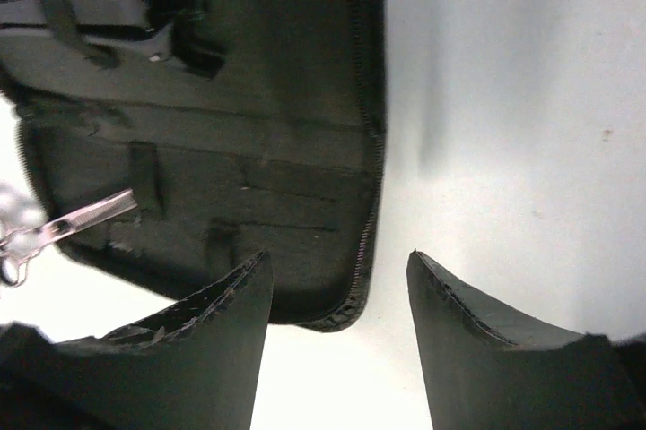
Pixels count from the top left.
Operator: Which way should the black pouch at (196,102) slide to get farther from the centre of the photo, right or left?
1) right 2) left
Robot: 2) left
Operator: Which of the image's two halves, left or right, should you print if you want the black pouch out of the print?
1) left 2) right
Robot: 2) right
